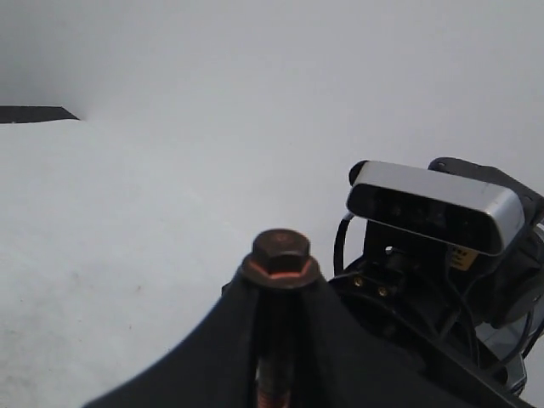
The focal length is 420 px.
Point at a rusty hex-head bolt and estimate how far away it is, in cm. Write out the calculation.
Pixel: (280, 251)
Edges: (252, 252), (308, 252)
Apparent size = 308 - 252 = 56 px
Actual size ≈ 1.4 cm
Depth = focal length * actual size / apparent size = 420 * 1.4 / 56 = 10.5 cm
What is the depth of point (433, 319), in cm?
19.3
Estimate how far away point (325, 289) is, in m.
0.101
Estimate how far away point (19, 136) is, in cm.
62.3
